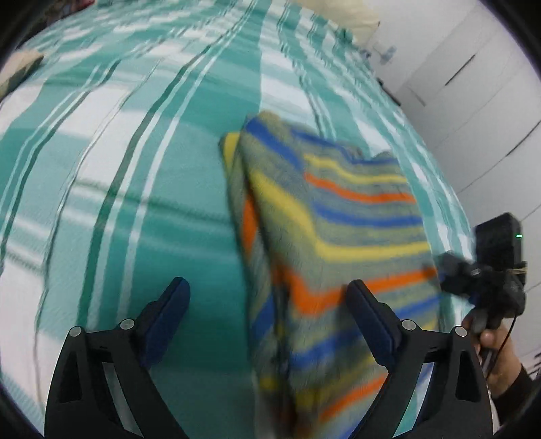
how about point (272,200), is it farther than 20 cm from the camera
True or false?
false
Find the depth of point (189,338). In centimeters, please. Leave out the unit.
8
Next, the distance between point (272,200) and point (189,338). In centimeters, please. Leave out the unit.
8
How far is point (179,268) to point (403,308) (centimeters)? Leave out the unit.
16
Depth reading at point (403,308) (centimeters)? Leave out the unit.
13
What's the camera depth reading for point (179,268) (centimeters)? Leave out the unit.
9
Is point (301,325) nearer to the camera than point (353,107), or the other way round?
point (301,325)
